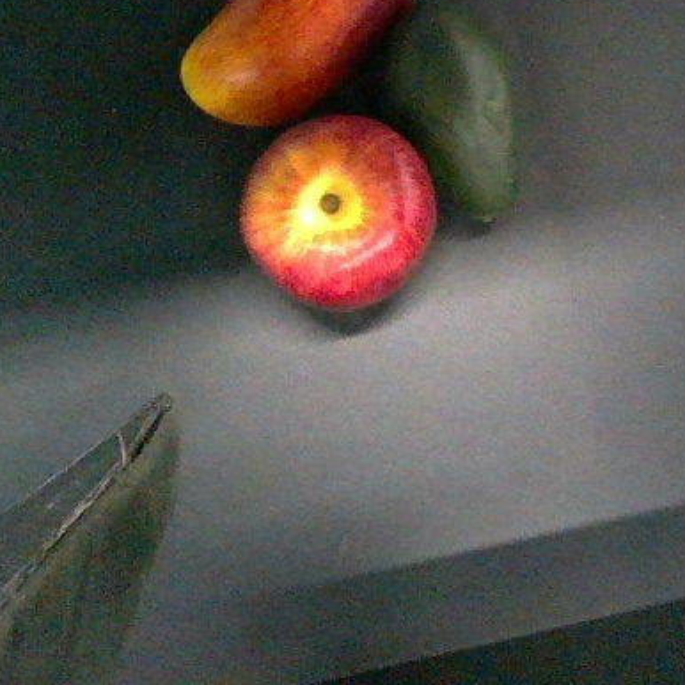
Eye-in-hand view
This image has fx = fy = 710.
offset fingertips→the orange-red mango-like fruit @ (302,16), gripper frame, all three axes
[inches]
left by 2.0, up by 0.6, forward by 8.4

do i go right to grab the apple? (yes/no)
No.

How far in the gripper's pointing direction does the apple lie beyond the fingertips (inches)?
6.1

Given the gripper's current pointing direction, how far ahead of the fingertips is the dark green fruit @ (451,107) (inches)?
7.8

